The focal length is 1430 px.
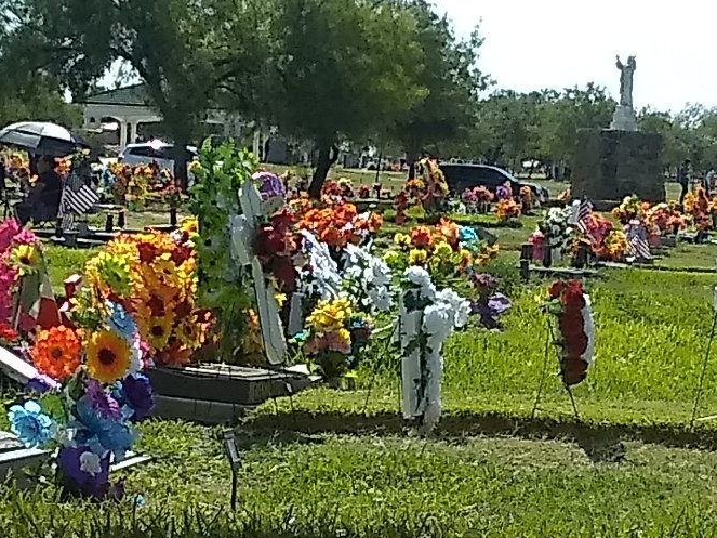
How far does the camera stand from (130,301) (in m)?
8.81

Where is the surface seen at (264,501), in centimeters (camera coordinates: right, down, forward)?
(-41, 102, 629)

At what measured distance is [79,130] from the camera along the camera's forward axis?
71.1 m

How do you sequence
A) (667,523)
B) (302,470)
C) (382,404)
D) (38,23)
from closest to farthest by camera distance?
1. (667,523)
2. (302,470)
3. (382,404)
4. (38,23)

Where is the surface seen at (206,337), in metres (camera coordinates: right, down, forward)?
(-1.02, 0.46, 9.57)

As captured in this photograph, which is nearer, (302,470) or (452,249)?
(302,470)

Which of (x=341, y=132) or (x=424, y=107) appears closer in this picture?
(x=341, y=132)

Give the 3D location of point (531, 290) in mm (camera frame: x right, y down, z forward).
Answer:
(1999, 250, 16522)

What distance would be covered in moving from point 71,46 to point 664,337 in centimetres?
2696

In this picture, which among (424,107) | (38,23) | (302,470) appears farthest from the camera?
(424,107)

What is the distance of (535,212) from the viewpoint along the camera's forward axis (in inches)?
1547

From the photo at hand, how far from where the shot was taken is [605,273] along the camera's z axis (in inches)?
781

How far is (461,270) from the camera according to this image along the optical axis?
13.2 m

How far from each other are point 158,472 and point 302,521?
7.64 ft

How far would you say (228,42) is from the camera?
38425mm

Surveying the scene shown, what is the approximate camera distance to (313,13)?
38474mm

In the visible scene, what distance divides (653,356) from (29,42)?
2812 cm

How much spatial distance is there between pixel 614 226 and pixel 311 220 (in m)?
12.7

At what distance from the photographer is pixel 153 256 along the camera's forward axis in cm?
892

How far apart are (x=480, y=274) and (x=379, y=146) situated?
38.6 m

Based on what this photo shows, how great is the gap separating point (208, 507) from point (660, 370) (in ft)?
20.6

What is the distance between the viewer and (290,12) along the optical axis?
38565 millimetres

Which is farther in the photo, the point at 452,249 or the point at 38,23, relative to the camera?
the point at 38,23
